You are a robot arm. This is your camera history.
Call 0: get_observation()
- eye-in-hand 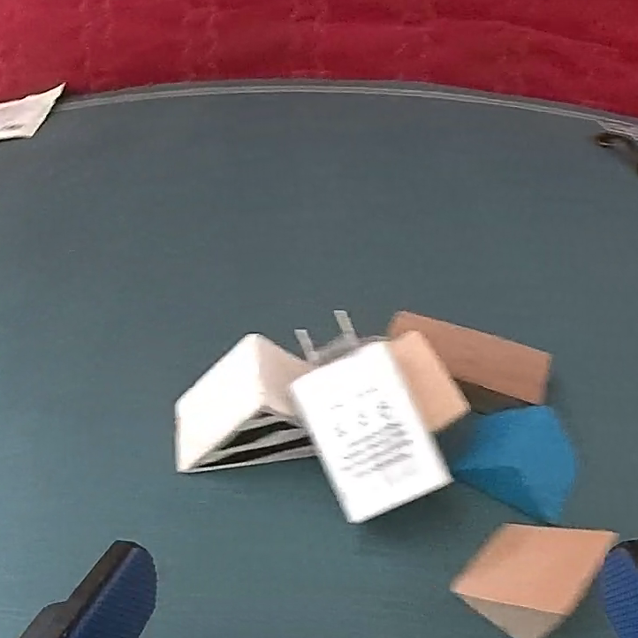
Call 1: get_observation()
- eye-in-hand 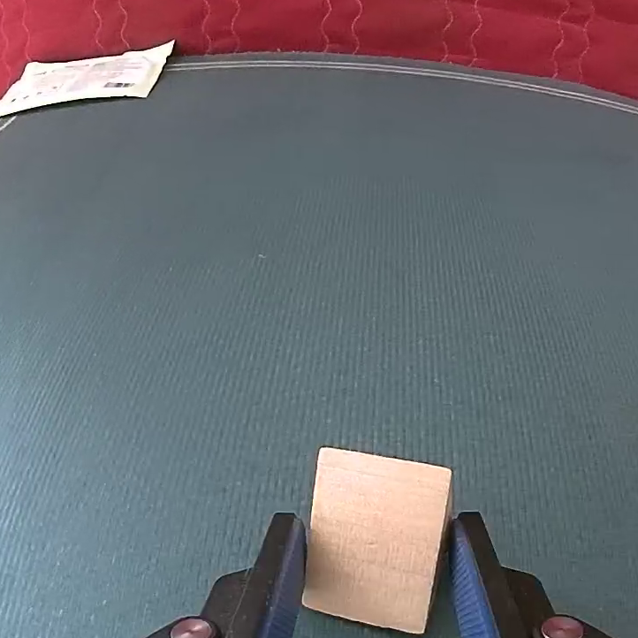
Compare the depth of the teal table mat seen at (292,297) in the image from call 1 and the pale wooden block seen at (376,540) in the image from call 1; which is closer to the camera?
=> I'd say the pale wooden block.
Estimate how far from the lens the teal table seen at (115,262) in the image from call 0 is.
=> It's about 0.236 meters away.
